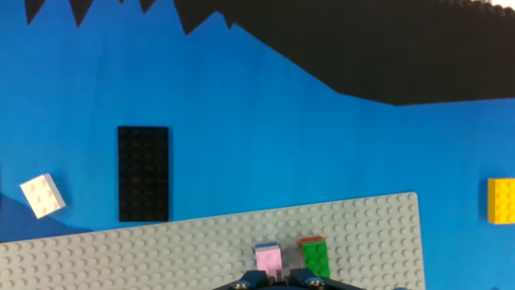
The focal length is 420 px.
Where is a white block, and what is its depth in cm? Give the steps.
Pixel: (40, 191)
Edges: (34, 179), (51, 212)
Apparent size = √((51 − 34)² + (212 − 179)²) = 37 px
True size ≈ 2.4 cm
Depth = focal length × true size ÷ apparent size = 420 × 2.4 ÷ 37 = 27.2 cm
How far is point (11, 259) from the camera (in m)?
0.285
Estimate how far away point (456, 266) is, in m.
0.314
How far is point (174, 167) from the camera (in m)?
0.292
